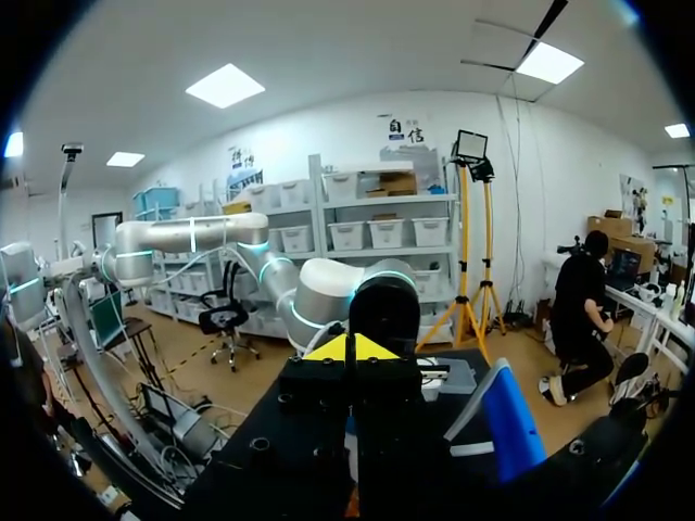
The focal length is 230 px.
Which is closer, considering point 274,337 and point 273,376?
point 273,376

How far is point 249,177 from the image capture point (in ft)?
8.27

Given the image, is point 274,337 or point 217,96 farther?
point 274,337

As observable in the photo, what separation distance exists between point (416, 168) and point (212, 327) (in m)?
2.41

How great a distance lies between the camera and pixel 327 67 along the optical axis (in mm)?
1556

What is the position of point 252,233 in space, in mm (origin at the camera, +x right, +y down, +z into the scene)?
(-289, -56, 623)

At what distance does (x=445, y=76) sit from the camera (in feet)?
5.39

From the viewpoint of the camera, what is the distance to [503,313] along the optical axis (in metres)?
2.15

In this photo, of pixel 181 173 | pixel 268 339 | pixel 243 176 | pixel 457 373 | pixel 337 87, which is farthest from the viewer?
pixel 181 173

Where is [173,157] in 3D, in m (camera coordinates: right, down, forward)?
(-3.070, -1.637, 2.789)

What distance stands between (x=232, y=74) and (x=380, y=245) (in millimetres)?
2013

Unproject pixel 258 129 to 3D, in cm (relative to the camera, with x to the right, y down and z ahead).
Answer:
(-116.6, -154.9, 240.9)

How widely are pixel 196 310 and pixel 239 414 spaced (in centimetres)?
180.4

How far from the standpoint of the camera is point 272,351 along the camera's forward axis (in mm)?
2050

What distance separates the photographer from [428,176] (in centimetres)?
213.1

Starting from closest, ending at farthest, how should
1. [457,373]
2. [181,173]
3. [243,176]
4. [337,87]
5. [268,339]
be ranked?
[457,373], [337,87], [268,339], [243,176], [181,173]

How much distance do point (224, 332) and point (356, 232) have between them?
1.99 metres

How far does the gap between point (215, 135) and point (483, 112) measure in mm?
3458

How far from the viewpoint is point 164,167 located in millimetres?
2860

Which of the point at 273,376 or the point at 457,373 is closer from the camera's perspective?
the point at 457,373

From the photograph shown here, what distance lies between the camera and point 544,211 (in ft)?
6.22

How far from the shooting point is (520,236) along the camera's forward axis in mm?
2004

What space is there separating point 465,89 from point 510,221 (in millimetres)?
1551
